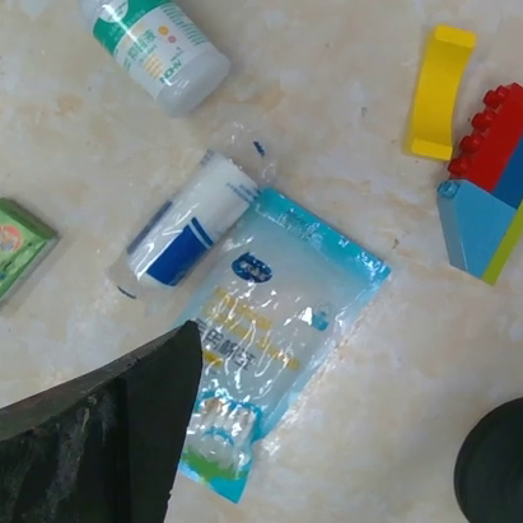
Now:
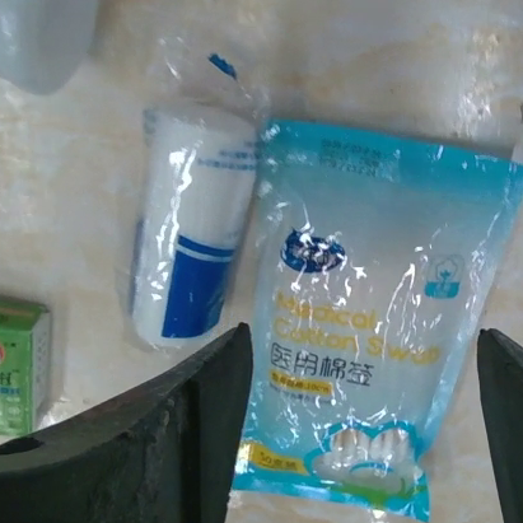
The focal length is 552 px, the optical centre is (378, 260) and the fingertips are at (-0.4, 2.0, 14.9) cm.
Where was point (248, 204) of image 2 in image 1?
[233, 223]
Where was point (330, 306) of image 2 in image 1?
[247, 306]
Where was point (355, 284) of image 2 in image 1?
[268, 298]
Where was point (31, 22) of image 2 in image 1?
[190, 88]
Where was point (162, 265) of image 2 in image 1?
[168, 231]
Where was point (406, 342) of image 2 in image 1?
[282, 348]
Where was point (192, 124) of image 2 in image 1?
[235, 164]
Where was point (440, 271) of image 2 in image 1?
[320, 310]
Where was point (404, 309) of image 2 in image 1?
[290, 326]
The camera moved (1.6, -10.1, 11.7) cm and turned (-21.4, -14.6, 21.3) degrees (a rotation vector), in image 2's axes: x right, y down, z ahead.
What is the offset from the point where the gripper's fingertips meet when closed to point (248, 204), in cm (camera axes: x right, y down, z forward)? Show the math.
Match in image 1: (233, 223)
Lens distortion: small
Without the rotation = (233, 223) rotated by (21.4, 14.6, -21.3) degrees = (326, 44)
Shift in y = 44 - 204 = -160 px
Pixels from centre = 44 - 260 = -216 px
Depth = (focal length * move down - pixels from centre * move ahead) / shift = (552 * (-10.1) - (-216) * 11.7) / (-160) = (-5575.2 - (-2527.2)) / (-160) = -3048 / (-160) = 19.1 cm
Right of the camera = (x - centre x) * depth / focal length = (248 - 378) * 19.1 / 552 = -4.5 cm
Down from the camera = (y - centre y) * depth / focal length = (204 - 260) * 19.1 / 552 = -1.9 cm
From the fingertips = (right, down, depth) - fingertips = (-4.5, -1.9, 19.1) - (-0.4, 2.0, 14.9) = (-4.1, -3.9, 4.2) cm
Would closing now pinch that exact spot? no
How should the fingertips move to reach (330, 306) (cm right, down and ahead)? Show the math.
Match in image 1: (247, 306)
Lens distortion: small
Without the rotation = (247, 306) rotated by (21.4, 14.6, -21.3) degrees = (374, 120)
Shift in y = 120 - 306 = -186 px
Pixels from centre = 120 - 260 = -140 px
Depth = (focal length * move down - pixels from centre * move ahead) / shift = (552 * (-10.1) - (-140) * 11.7) / (-186) = (-5575.2 - (-1638)) / (-186) = -3937.2 / (-186) = 21.2 cm
Right of the camera = (x - centre x) * depth / focal length = (330 - 378) * 21.2 / 552 = -1.8 cm
Down from the camera = (y - centre y) * depth / focal length = (306 - 260) * 21.2 / 552 = 1.8 cm
From the fingertips = (right, down, depth) - fingertips = (-1.8, 1.8, 21.2) - (-0.4, 2.0, 14.9) = (-1.4, -0.2, 6.3) cm
Would closing now pinch that exact spot? no
